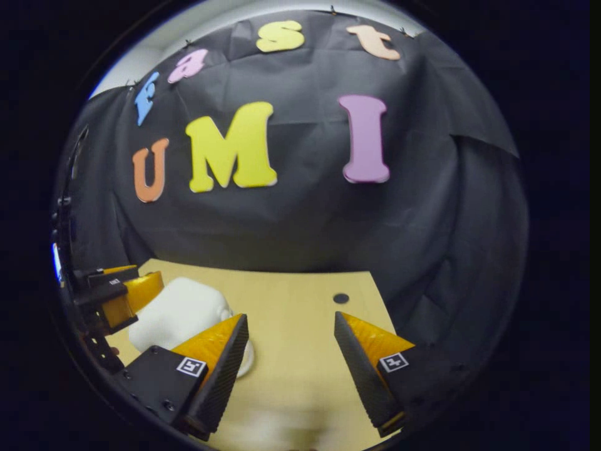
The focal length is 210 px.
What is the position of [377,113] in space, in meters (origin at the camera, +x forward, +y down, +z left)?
(0.522, -0.424, -0.263)

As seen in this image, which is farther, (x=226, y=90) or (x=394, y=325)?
(x=394, y=325)

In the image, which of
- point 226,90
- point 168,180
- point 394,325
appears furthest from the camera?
point 394,325

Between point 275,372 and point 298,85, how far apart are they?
0.963 meters

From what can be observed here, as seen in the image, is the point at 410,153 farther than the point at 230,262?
No

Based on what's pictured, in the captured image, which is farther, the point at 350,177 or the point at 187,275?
the point at 187,275

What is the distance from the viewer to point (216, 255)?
776 mm

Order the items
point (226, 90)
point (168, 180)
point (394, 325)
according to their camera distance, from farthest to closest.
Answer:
point (394, 325) → point (168, 180) → point (226, 90)

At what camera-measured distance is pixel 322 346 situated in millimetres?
408

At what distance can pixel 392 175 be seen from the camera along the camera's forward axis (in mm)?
620

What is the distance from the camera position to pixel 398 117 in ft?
1.761

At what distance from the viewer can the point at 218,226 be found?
717 millimetres

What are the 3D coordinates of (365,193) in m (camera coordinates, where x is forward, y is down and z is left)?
(0.634, -0.122, -0.222)

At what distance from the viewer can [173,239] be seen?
30.56 inches

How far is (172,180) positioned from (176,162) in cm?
9.0

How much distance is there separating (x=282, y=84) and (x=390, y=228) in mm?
729

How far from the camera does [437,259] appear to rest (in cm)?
76.1

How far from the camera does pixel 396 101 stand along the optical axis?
1.681 feet

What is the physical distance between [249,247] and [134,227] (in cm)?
72.6

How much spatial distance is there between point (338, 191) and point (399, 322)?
96.4 centimetres

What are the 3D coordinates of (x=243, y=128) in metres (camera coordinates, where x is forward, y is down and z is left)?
(0.589, -0.387, 0.193)

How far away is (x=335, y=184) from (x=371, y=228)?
0.765ft

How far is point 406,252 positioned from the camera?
2.391 ft
